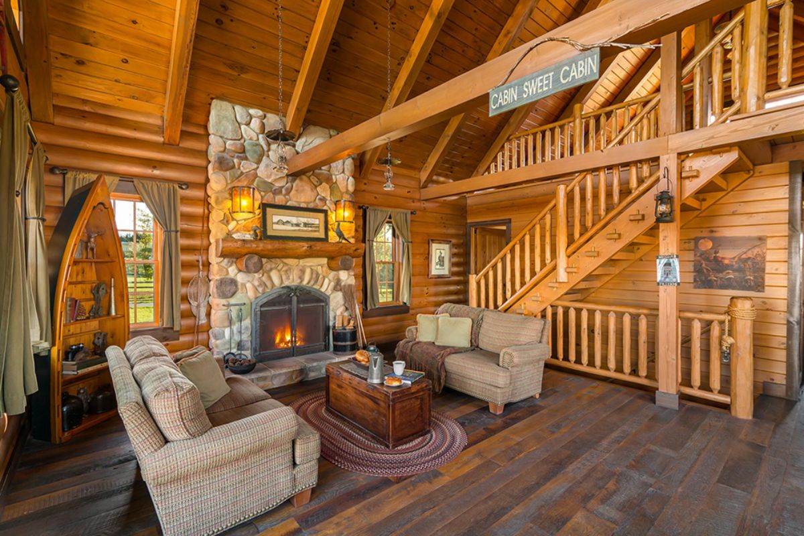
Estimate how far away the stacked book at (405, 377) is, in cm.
333.0
